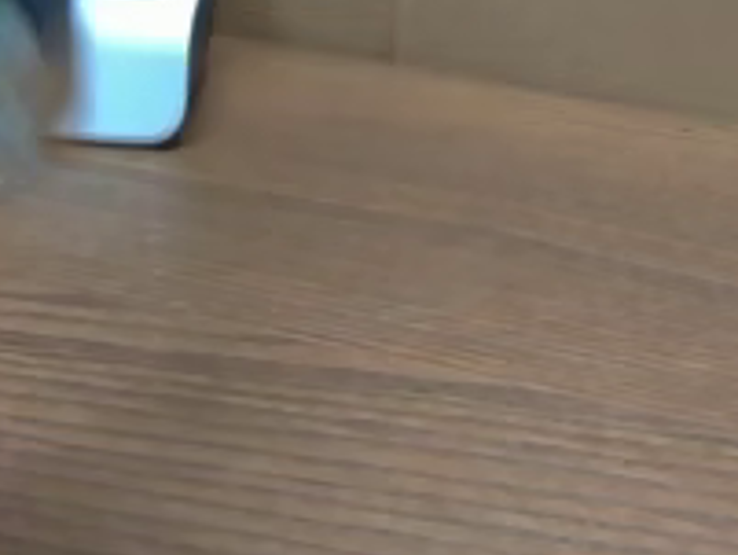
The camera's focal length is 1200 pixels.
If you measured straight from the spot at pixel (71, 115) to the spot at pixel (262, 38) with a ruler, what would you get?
Around 6.2 inches, point to point.
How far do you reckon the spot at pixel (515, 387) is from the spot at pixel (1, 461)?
Looks like 6.5 inches.
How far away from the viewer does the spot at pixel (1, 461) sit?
I'd estimate 14.8 inches.
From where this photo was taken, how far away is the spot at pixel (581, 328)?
The depth is 17.6 inches.
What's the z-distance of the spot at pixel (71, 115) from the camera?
It's about 21.3 inches away.
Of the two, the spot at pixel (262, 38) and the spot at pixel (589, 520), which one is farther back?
The spot at pixel (262, 38) lies farther out.
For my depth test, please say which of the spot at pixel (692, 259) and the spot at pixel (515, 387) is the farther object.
The more distant is the spot at pixel (692, 259).
